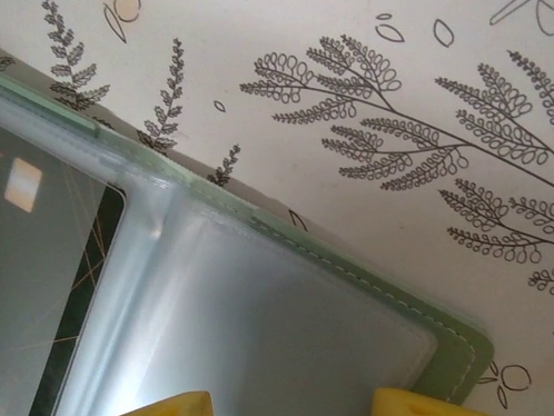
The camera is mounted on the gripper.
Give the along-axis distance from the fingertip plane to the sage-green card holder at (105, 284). Approximately 2.1 centimetres
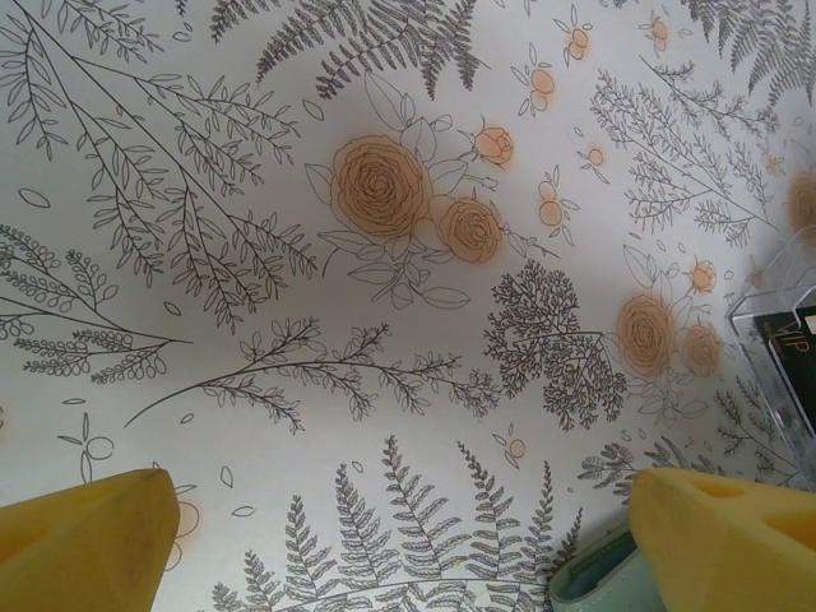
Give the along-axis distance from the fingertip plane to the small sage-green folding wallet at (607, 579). Approximately 5.9 centimetres
